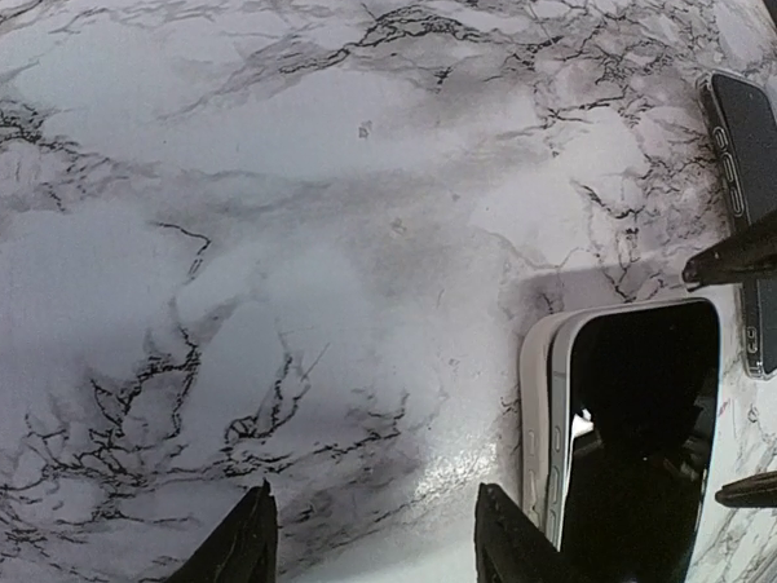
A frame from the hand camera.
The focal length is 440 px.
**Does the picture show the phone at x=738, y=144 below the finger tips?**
No.

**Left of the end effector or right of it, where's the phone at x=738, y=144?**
right

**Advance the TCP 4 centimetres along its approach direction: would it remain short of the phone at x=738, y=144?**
Yes.

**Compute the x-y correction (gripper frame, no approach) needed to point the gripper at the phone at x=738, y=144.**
Right by 17.1 centimetres / up by 8.4 centimetres.

